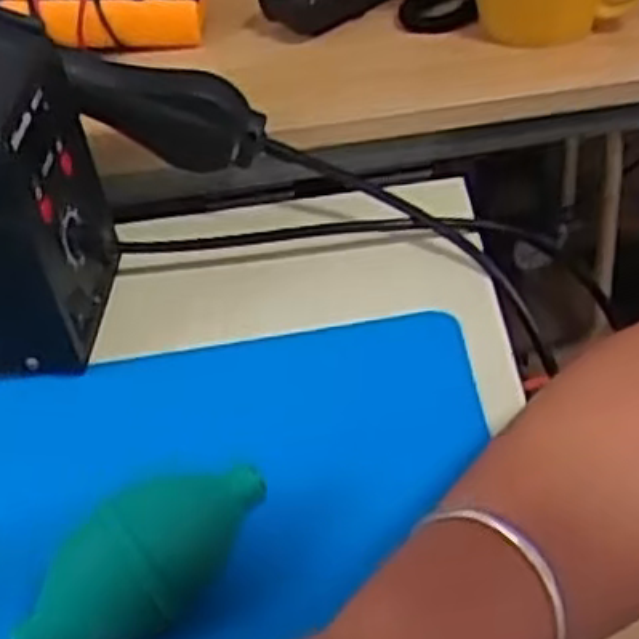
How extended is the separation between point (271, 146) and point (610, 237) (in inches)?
26.78

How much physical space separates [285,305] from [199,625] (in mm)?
233

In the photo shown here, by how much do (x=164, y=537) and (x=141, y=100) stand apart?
251mm

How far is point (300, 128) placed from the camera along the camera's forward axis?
23.41 inches

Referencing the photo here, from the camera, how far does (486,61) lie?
0.628m

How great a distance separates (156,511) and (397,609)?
119mm

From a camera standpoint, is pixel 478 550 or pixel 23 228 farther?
pixel 23 228

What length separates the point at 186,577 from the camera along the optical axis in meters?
0.393

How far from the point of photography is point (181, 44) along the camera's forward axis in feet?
2.252

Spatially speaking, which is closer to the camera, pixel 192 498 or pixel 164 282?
pixel 192 498

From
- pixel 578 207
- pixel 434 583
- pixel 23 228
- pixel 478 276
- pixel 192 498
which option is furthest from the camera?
pixel 578 207

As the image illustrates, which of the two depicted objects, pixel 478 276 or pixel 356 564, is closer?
pixel 356 564

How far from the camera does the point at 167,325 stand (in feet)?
1.991

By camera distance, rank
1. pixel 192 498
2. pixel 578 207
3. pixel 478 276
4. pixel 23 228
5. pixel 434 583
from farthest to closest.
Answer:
1. pixel 578 207
2. pixel 478 276
3. pixel 23 228
4. pixel 192 498
5. pixel 434 583

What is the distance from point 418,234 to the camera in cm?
56.5

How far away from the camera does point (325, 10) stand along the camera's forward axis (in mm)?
684

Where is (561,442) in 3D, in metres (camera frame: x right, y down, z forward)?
(0.085, 0.043, 0.363)

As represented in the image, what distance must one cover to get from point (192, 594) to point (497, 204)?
85.5cm

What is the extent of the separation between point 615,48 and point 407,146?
14.1 cm

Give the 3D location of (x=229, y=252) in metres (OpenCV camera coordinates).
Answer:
(-0.049, -0.037, 0.570)

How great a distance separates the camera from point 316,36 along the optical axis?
2.231ft

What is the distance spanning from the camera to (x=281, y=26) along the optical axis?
0.680 metres

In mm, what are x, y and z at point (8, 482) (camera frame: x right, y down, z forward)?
(-156, 82, 538)
